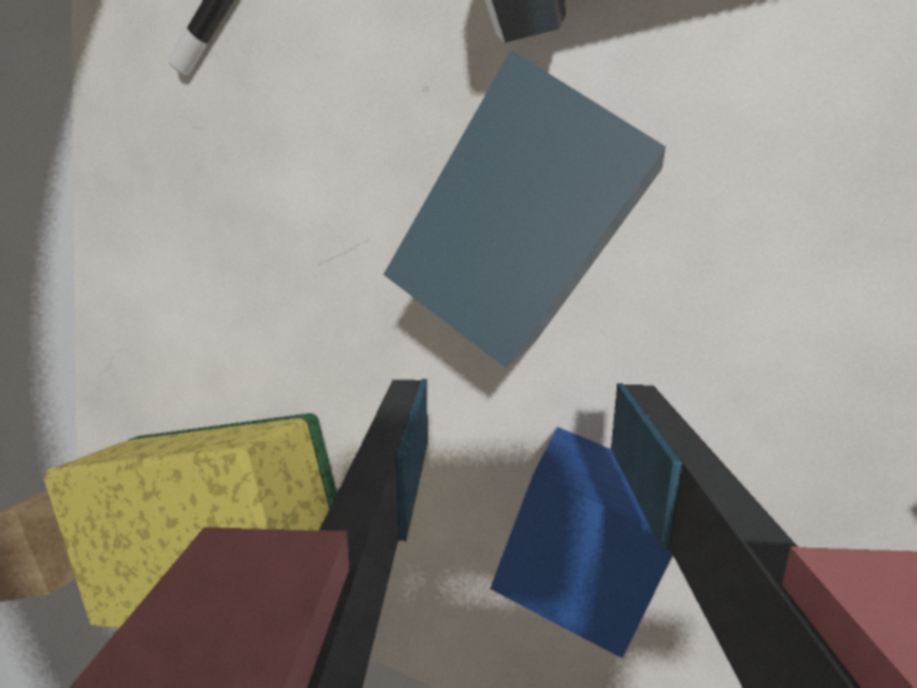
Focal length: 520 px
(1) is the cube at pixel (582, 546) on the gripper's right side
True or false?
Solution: True
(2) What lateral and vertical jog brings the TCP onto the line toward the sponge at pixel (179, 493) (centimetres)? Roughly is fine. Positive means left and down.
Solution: [+11, +4]
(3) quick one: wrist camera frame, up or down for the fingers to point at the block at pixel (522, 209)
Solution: up
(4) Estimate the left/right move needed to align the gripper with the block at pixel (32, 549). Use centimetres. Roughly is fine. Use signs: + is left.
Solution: +19
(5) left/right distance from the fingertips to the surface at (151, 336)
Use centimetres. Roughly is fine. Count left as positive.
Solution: +15
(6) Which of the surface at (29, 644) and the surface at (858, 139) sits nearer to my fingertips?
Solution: surface at (858, 139)
